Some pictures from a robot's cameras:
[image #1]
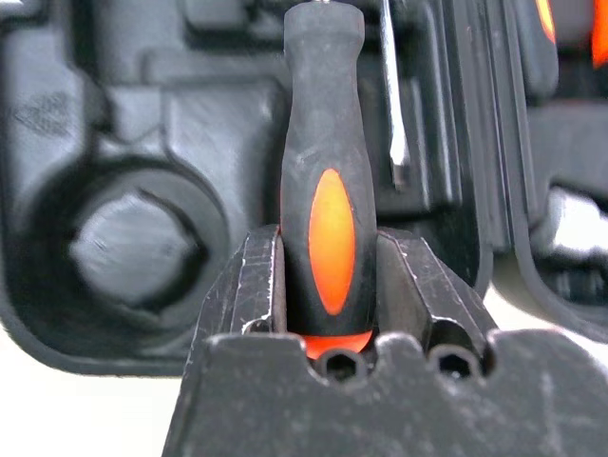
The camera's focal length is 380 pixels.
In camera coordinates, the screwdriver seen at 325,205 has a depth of 8.6 cm.
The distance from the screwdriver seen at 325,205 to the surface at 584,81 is 10.6 cm.
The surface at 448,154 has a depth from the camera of 11.2 cm.
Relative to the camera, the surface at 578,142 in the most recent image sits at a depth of 11.7 cm.
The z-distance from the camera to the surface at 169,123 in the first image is 10.7 cm.
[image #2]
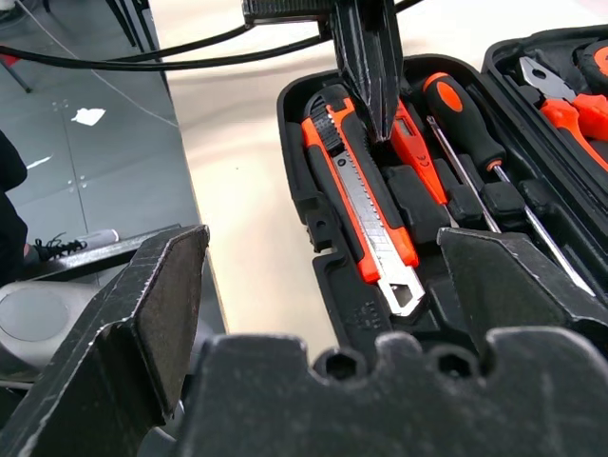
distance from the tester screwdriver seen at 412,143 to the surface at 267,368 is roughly 20.1 cm
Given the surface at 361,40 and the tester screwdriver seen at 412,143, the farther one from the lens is the tester screwdriver seen at 412,143.
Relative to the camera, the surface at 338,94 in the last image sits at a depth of 24.8 cm.
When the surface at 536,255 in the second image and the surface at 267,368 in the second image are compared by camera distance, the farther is the surface at 536,255 in the second image.
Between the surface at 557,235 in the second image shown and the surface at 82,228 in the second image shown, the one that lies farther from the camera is the surface at 82,228 in the second image shown.
